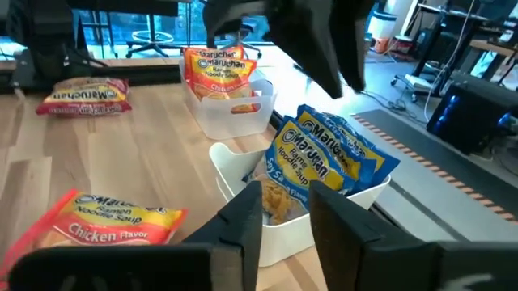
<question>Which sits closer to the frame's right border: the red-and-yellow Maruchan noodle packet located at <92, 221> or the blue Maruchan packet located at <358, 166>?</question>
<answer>the blue Maruchan packet</answer>
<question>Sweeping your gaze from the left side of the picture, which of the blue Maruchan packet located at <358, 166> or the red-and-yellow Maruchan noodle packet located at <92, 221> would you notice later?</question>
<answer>the blue Maruchan packet</answer>
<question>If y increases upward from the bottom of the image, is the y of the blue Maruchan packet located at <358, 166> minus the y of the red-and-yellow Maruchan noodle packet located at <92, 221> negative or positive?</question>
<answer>positive</answer>
